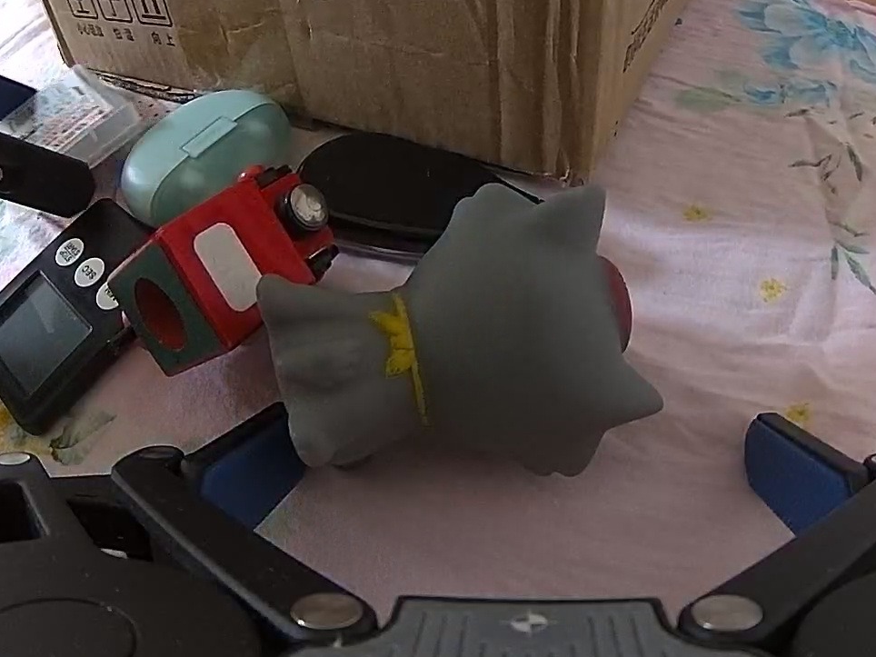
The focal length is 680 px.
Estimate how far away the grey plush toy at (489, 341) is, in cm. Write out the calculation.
True size ≈ 6.7 cm
Opposite edges: (282, 399), (619, 305)
Apparent size = √((619 - 282)² + (399 - 305)²) = 350 px
Distance = focal length · true size / apparent size = 680 · 6.7 / 350 = 13.0 cm
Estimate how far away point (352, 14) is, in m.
0.174
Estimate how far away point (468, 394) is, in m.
0.122
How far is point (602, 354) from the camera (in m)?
0.127
